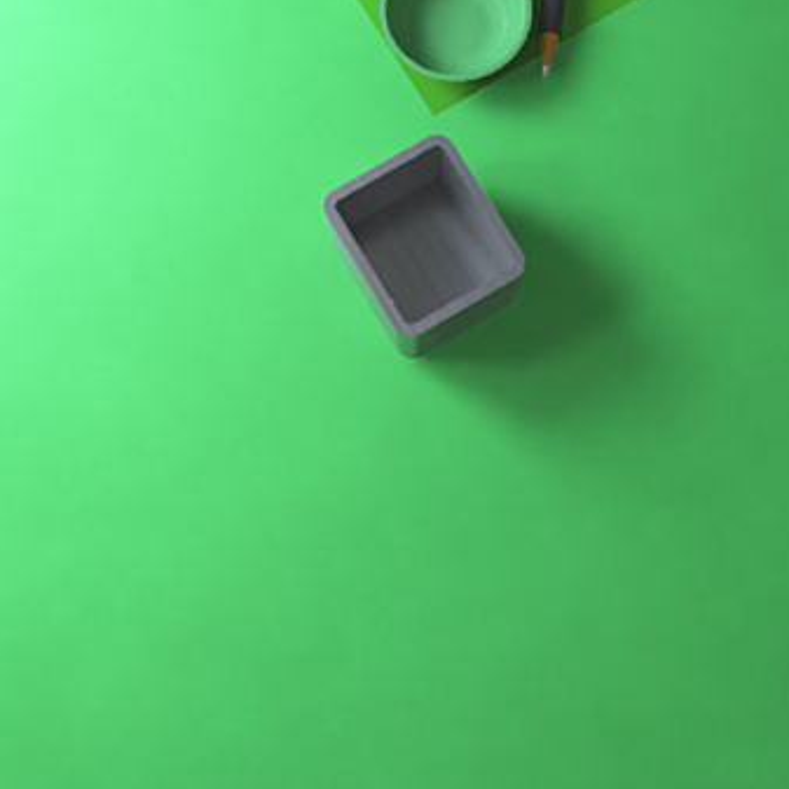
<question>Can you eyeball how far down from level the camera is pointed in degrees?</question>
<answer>79</answer>
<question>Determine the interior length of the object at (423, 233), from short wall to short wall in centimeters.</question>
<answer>7.4</answer>
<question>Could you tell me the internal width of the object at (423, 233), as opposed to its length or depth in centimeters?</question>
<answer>6.3</answer>
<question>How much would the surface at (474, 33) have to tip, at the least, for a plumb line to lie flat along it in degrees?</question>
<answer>90</answer>
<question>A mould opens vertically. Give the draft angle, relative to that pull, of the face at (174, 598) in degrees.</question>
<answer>90</answer>
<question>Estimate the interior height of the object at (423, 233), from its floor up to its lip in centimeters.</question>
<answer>4.5</answer>
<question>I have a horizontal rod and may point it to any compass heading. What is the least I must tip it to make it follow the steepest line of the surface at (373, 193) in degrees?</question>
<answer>89</answer>
